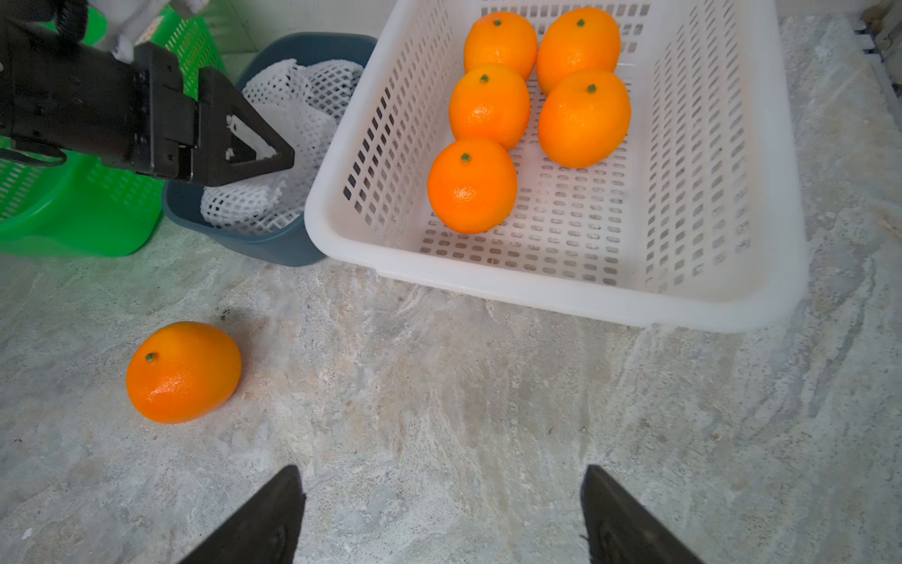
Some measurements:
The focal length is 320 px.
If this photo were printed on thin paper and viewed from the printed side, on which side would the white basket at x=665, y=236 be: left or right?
right
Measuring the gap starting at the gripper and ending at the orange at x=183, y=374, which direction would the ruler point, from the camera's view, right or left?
left
